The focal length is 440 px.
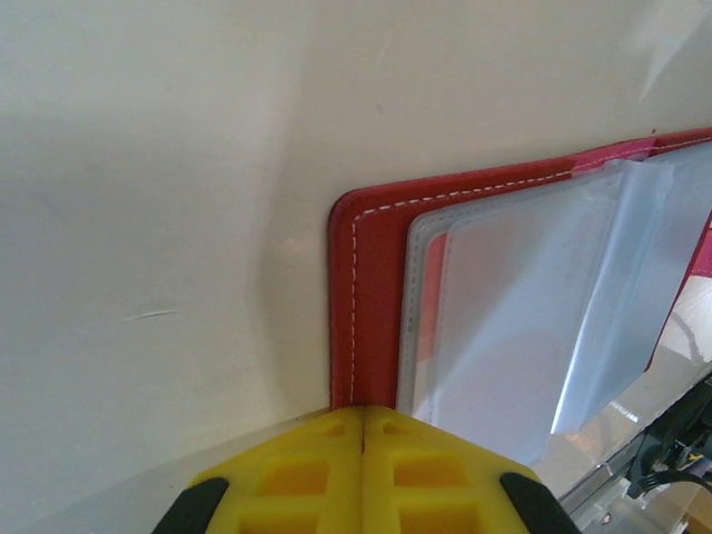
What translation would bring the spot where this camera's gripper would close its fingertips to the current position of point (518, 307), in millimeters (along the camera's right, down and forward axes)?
(37, -25, 11)

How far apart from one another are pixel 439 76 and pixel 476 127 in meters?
0.014

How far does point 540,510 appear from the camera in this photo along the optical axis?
0.055m

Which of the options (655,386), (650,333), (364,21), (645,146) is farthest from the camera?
(655,386)

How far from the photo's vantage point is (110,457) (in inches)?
2.55

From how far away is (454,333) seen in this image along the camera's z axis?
3.64 inches

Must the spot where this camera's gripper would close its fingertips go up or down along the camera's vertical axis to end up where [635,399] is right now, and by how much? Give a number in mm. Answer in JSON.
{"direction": "down", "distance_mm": 35}

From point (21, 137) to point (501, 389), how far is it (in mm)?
111

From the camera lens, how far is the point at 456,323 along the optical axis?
9.2 cm

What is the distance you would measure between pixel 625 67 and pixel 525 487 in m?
0.094

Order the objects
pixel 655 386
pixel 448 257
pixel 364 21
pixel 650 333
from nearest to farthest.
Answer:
pixel 364 21, pixel 448 257, pixel 650 333, pixel 655 386

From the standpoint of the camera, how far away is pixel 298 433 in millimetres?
78

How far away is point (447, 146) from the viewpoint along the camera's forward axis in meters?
0.078

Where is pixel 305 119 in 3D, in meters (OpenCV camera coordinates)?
(-0.007, -0.020, 0.061)

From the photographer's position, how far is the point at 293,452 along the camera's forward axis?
0.072 metres

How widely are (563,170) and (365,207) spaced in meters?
0.053

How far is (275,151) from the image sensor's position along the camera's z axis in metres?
0.060

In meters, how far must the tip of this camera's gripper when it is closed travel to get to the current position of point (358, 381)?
0.016

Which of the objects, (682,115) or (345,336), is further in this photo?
(682,115)

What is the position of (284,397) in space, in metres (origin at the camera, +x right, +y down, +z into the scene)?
(-0.013, 0.024, 0.080)

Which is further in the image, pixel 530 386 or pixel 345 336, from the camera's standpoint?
pixel 530 386

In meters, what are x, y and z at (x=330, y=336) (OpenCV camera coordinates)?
(-0.005, 0.013, 0.080)

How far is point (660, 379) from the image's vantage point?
0.787 feet

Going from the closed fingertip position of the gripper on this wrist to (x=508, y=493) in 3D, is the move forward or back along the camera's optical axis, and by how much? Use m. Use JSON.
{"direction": "back", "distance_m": 0.035}

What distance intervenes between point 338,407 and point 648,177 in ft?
0.327

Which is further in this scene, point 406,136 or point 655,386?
point 655,386
